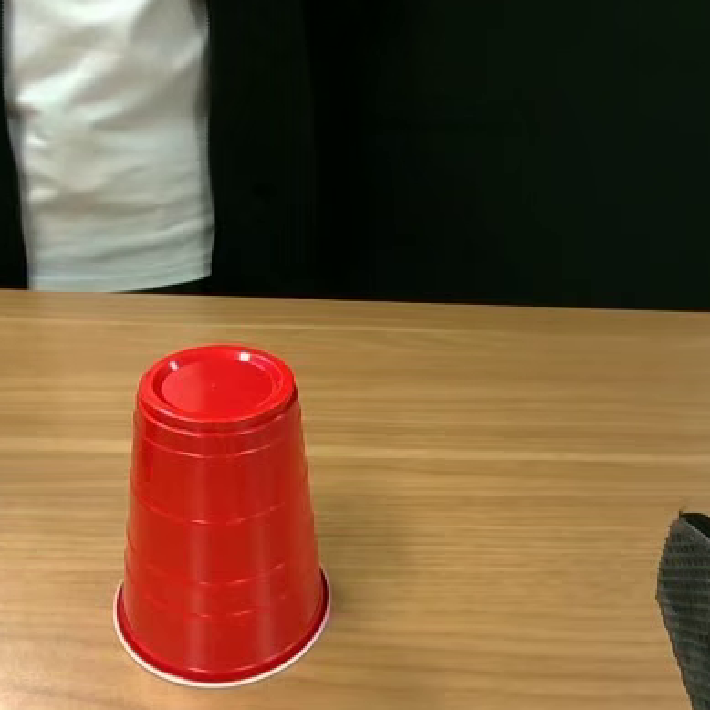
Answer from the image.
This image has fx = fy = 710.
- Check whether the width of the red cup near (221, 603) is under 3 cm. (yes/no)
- no
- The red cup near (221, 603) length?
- about 14 cm
